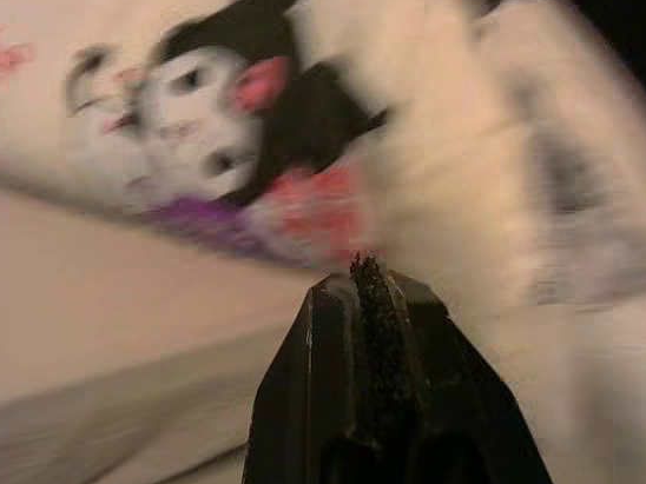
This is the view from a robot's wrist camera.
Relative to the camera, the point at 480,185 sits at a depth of 21.9 centimeters.
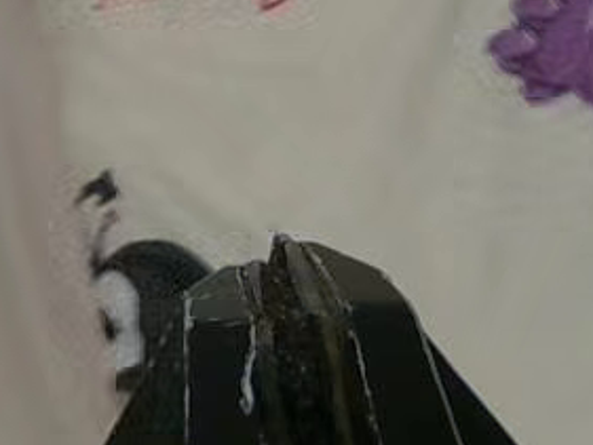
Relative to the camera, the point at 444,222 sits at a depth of 35.9 centimeters.
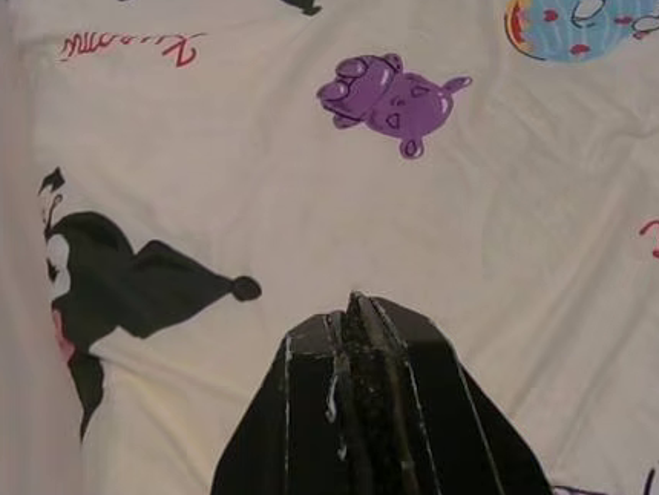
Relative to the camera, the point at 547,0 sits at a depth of 48.1 centimeters.
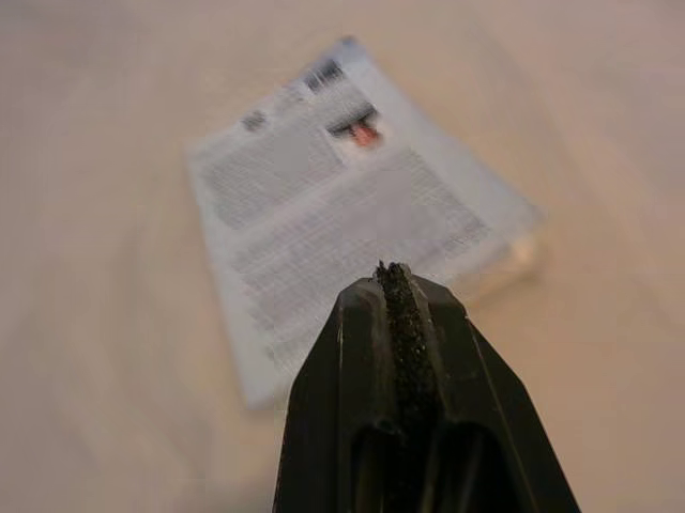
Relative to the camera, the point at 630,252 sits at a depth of 15.1 centimeters.
